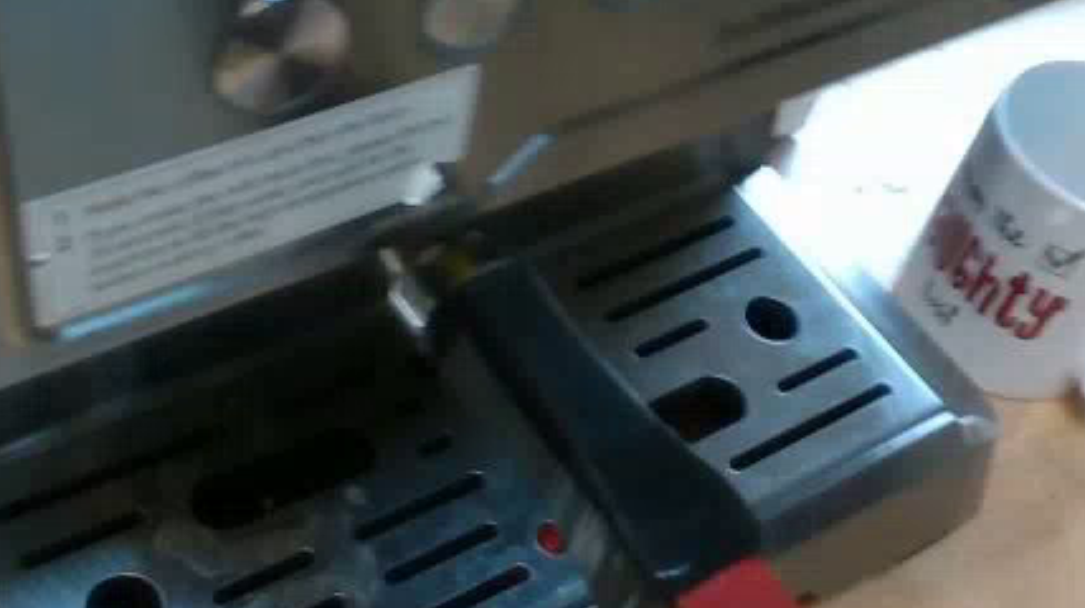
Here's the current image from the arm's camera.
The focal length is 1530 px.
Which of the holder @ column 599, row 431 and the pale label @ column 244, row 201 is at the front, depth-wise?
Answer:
pale label
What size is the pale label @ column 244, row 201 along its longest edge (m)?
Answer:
0.069
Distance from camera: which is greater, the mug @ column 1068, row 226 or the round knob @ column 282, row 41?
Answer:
mug
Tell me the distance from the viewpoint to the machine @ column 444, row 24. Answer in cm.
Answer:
21.4
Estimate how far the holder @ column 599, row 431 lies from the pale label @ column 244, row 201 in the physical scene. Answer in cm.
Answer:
7.9
